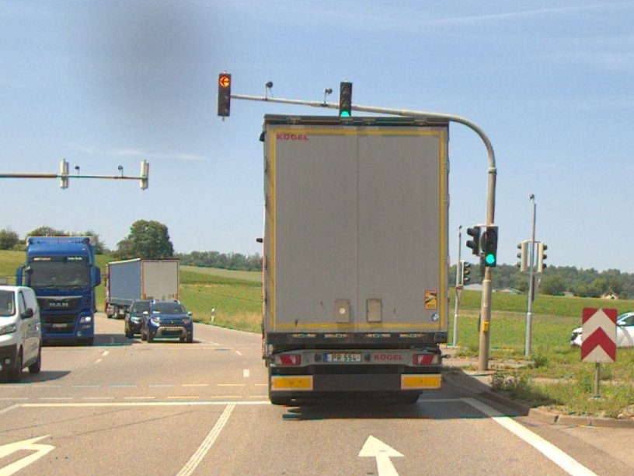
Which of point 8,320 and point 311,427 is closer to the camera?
point 311,427

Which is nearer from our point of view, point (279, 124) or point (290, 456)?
point (290, 456)

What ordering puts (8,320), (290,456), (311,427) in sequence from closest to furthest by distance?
(290,456), (311,427), (8,320)

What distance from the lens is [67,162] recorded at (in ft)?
141

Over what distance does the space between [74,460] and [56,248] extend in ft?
118

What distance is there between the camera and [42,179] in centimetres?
4262

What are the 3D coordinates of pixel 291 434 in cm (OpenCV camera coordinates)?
(-31, 227, 1517)

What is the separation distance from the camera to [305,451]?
44.2ft

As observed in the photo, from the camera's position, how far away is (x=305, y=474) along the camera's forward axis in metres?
11.7

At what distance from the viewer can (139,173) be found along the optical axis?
43.0 m

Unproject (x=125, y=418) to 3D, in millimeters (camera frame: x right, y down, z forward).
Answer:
(-2631, 2368, 17309)

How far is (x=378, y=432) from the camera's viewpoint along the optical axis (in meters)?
15.6

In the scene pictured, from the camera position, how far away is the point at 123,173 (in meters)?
42.7

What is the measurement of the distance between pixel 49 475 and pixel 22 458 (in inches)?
54.6

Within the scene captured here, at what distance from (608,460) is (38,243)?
3855 cm

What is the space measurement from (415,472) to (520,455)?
185 cm

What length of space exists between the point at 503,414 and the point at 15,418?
6.82 meters

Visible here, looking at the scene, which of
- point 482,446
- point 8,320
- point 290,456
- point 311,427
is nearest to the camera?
point 290,456

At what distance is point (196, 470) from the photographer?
1180 cm

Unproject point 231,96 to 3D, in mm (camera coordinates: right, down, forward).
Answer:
(-1811, -2877, 27321)

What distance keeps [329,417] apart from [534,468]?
213 inches

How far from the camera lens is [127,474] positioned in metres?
11.4

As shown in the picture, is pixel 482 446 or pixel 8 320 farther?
pixel 8 320
